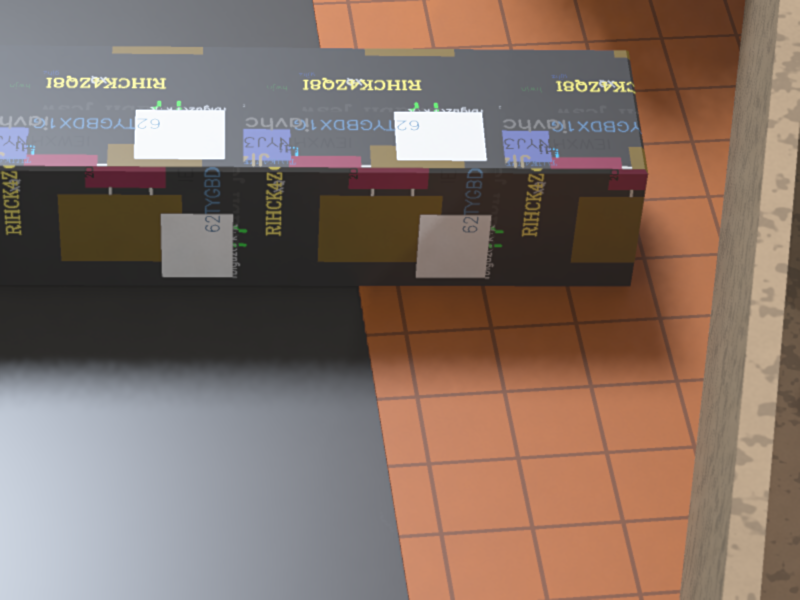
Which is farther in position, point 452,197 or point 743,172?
point 452,197

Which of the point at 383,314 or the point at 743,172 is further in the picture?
the point at 383,314

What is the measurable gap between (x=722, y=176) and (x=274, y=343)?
0.408 ft

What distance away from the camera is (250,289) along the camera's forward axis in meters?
0.624

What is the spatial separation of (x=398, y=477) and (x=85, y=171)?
0.320 feet

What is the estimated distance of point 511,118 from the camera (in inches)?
24.09

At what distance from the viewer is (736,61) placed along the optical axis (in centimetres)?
68.9

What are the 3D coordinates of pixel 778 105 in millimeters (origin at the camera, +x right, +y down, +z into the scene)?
(70, -36, 495)

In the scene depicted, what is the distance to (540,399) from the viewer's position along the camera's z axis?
1.977ft

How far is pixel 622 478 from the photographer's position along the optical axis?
0.587 meters

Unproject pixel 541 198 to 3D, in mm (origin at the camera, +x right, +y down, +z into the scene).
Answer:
(32, -23, 606)

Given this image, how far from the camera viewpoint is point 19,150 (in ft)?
1.956

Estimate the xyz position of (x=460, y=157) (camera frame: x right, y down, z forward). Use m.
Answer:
(0.014, -0.032, 0.602)

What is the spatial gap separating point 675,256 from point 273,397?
106 millimetres

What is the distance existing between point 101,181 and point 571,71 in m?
0.114

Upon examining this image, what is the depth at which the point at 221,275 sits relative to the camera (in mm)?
619

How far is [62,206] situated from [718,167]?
166 mm

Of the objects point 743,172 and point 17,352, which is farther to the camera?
point 17,352

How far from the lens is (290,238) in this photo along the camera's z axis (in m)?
0.612

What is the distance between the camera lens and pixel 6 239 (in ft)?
1.994

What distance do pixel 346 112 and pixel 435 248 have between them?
3.8 centimetres
